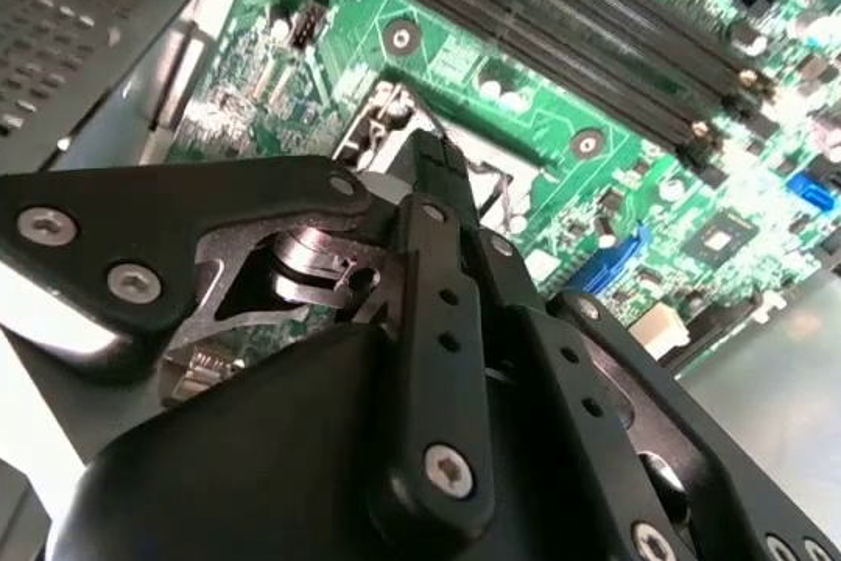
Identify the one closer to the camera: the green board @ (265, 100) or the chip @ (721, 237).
green board
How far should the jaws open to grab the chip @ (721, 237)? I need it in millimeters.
23
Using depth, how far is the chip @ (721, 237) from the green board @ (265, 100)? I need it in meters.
0.179
